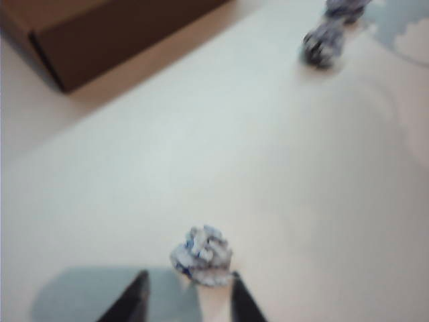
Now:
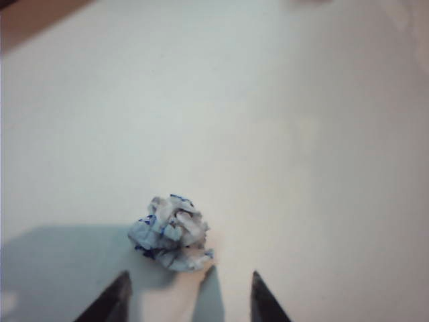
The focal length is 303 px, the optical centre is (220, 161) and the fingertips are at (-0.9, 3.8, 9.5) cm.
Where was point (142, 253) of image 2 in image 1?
[181, 271]
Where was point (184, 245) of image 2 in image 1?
[214, 265]
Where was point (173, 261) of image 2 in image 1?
[205, 277]
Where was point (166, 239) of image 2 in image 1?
[201, 259]
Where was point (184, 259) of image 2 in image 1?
[213, 277]
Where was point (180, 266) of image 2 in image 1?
[210, 282]
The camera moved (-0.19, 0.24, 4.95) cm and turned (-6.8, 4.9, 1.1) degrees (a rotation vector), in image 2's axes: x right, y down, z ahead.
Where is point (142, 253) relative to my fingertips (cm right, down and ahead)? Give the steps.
In image 1: (181, 271)
Lens distortion: small
Corrected for the turn = (181, 271) rotated by (6.8, -4.9, -1.1) degrees = (158, 234)
Disparity in y = 234 - 253 = -19 px
Pixels from centre = 234 - 161 = 73 px
Depth = (focal length * move down - pixels from centre * move ahead) / disparity = (303 * 0.24 - 73 * 4.95) / (-19) = (72.72 - 361.35) / (-19) = -288.63 / (-19) = 15.2 cm
Right of the camera = (x - centre x) * depth / focal length = (142 - 220) * 15.2 / 303 = -3.9 cm
Down from the camera = (y - centre y) * depth / focal length = (253 - 161) * 15.2 / 303 = 4.6 cm
Offset = (right, down, depth) - fingertips = (-3.9, 4.6, 15.2) - (-0.9, 3.8, 9.5) = (-3.0, 0.8, 5.7) cm
Between the fingers? no
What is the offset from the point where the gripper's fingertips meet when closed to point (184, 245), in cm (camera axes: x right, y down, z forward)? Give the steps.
In image 1: (214, 265)
Lens distortion: small
Corrected for the turn = (214, 265) rotated by (6.8, -4.9, -1.1) degrees = (190, 227)
Disparity in y = 227 - 245 = -18 px
Pixels from centre = 227 - 161 = 66 px
Depth = (focal length * move down - pixels from centre * move ahead) / disparity = (303 * 0.24 - 66 * 4.95) / (-18) = (72.72 - 326.7) / (-18) = -253.98 / (-18) = 14.1 cm
Right of the camera = (x - centre x) * depth / focal length = (184 - 220) * 14.1 / 303 = -1.7 cm
Down from the camera = (y - centre y) * depth / focal length = (245 - 161) * 14.1 / 303 = 3.9 cm
Offset = (right, down, depth) - fingertips = (-1.7, 3.9, 14.1) - (-0.9, 3.8, 9.5) = (-0.8, 0.1, 4.6) cm
Between the fingers? no
